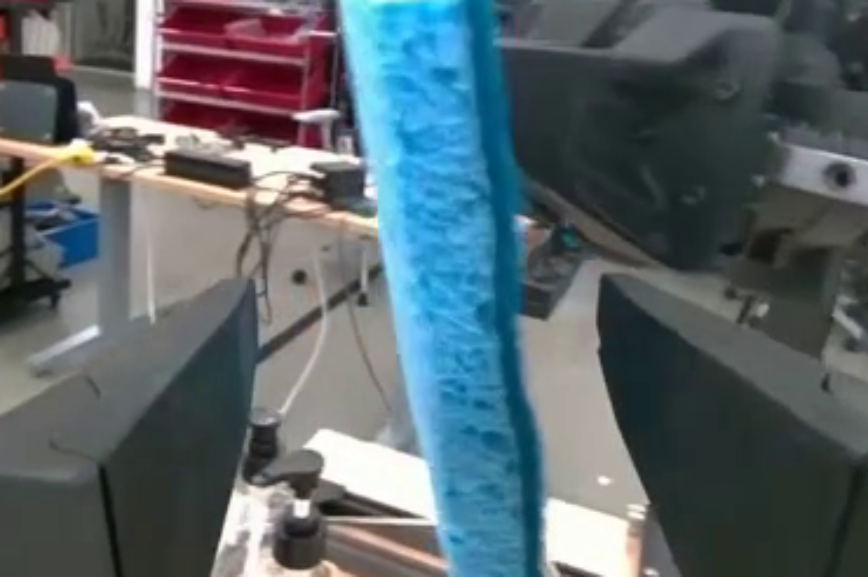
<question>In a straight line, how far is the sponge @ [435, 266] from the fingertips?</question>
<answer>2.0 cm</answer>
